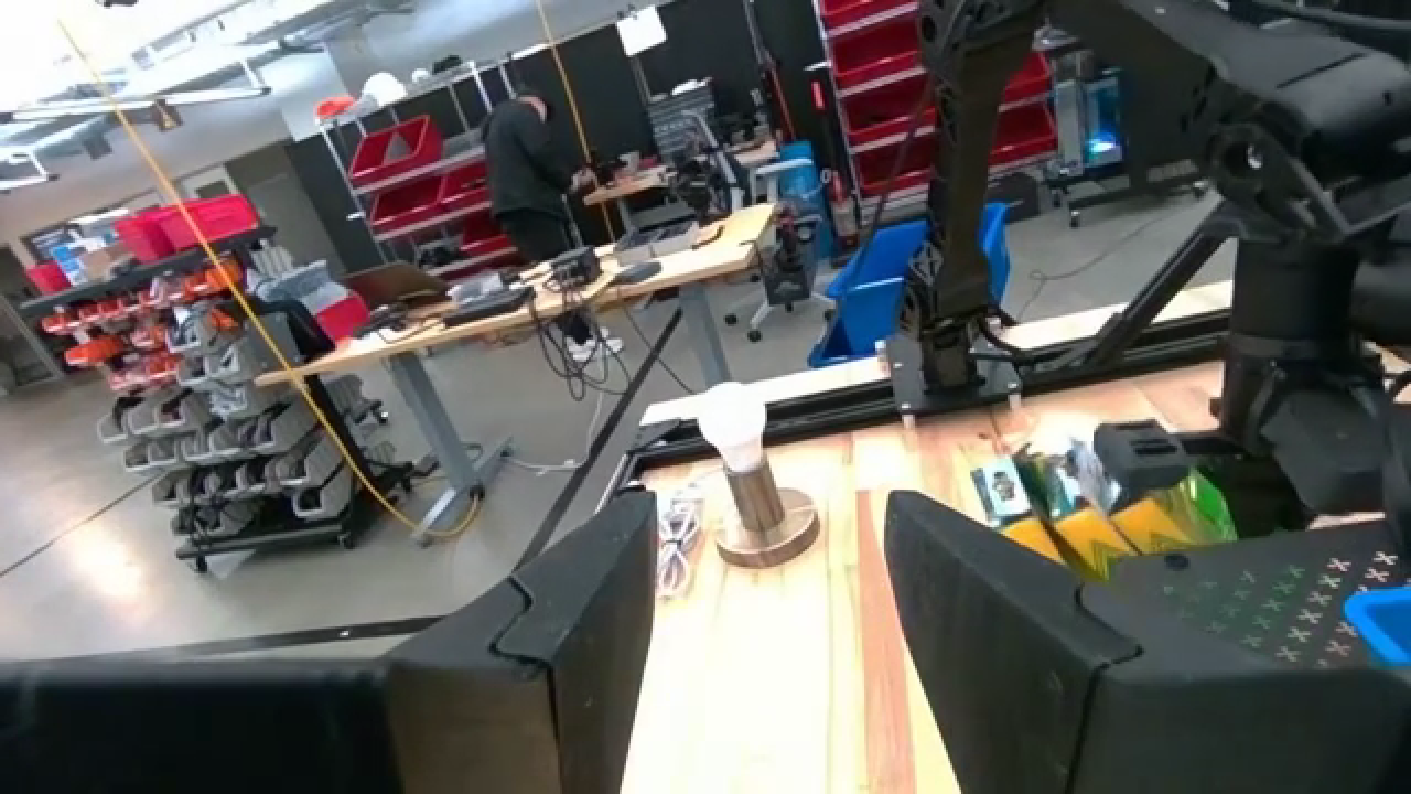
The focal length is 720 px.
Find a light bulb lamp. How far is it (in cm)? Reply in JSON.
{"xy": [777, 532], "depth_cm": 63.4}
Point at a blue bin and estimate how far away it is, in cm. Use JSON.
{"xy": [869, 305], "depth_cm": 192.8}
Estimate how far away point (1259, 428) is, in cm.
37.8
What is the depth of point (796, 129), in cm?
390.1
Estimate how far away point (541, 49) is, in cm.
434.6
